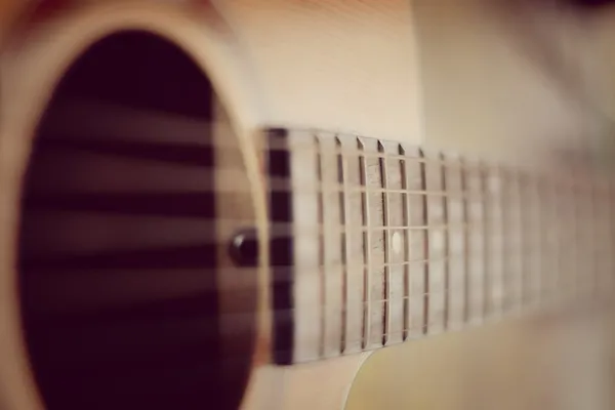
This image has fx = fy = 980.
Estimate the actual length of the fret wire at (322, 247).
about 5.5 centimeters
Estimate the distance between the camera and the fret wire at (322, 247).
about 24.6 centimeters
